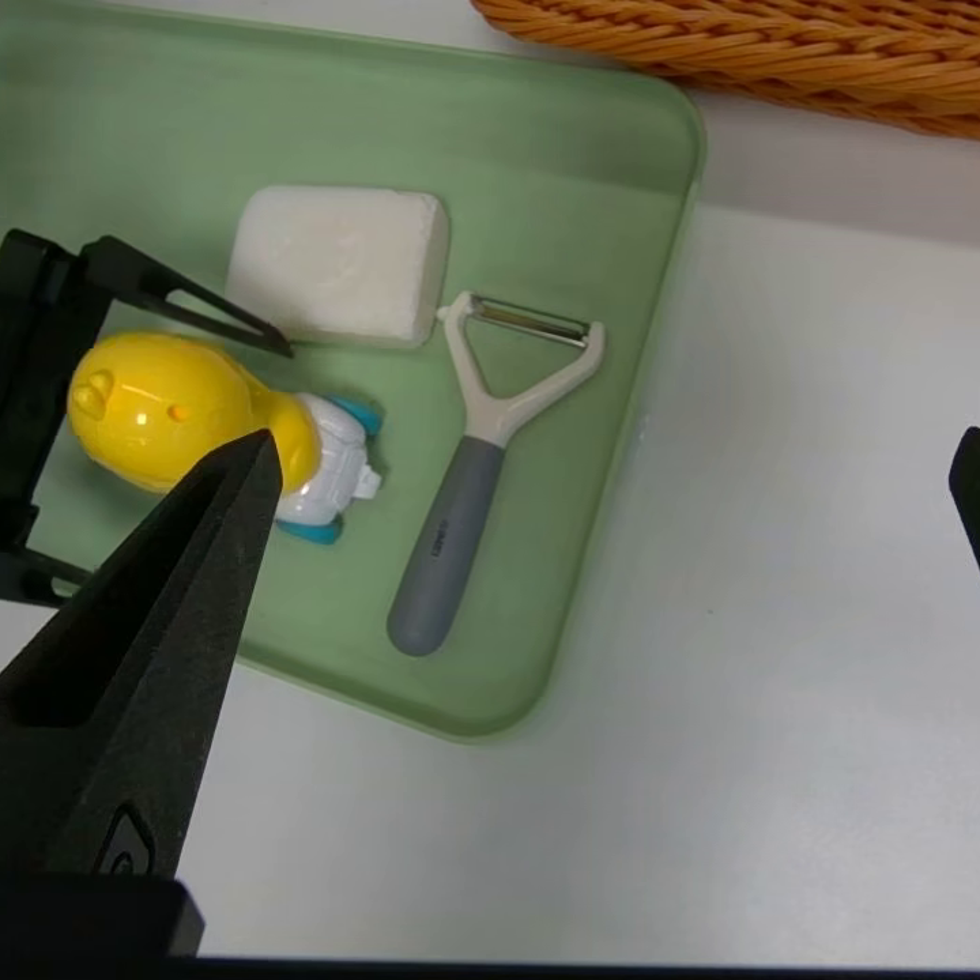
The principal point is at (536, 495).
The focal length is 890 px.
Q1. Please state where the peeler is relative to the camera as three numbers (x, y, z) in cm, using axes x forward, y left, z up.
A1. (32.7, 3.7, -3.0)

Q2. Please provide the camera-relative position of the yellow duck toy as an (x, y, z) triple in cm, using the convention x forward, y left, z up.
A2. (26.0, 10.8, 2.9)

